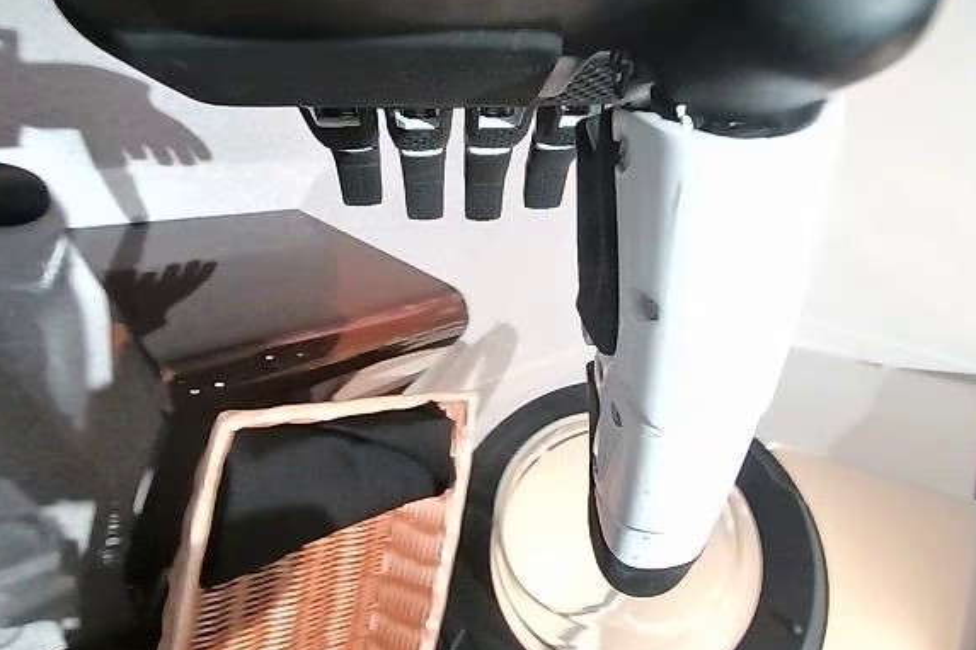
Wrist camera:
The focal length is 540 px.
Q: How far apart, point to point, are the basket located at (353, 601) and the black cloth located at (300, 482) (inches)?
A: Around 6.4 inches.
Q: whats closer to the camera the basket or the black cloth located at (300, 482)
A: Should be the black cloth.
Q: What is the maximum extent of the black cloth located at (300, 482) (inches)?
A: Around 7.4 inches, longest side.
